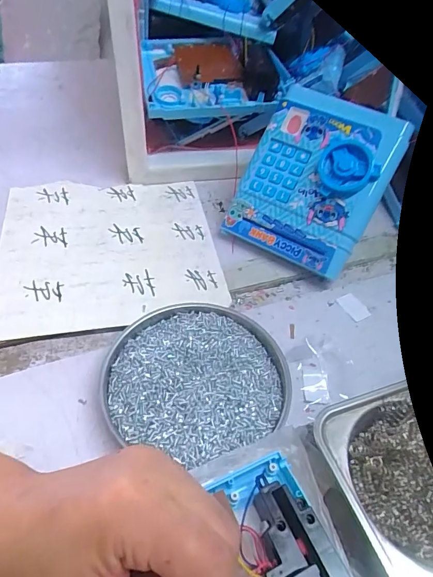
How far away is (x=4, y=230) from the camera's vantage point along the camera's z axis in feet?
1.37

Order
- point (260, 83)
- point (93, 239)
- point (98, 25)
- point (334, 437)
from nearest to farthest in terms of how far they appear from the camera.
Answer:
point (334, 437) < point (93, 239) < point (260, 83) < point (98, 25)

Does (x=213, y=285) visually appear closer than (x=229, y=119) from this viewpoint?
Yes

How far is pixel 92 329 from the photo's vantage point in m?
0.34

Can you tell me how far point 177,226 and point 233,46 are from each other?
252 mm

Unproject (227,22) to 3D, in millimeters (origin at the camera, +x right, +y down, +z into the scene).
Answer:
(13, -324, 491)

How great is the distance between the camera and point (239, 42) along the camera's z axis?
49.2 centimetres

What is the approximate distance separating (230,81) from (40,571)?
0.50 metres

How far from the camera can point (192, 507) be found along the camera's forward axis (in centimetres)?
17.2

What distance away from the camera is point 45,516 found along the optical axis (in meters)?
0.17

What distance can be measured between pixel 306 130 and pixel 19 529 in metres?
0.39

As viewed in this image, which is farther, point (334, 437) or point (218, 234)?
point (218, 234)

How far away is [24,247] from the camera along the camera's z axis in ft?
1.32

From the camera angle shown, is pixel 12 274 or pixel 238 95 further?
pixel 238 95

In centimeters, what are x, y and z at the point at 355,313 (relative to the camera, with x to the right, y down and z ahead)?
(13.2, 2.3, 38.2)

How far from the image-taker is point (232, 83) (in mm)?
491

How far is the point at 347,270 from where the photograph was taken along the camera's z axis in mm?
418

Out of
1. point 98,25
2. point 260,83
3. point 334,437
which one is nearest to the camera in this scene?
point 334,437

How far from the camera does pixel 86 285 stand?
372 mm

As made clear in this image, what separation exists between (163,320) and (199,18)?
39.5cm

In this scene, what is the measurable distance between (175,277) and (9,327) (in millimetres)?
149

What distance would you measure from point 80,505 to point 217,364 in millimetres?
164

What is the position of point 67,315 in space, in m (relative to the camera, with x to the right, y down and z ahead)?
(-0.127, 0.023, 0.344)
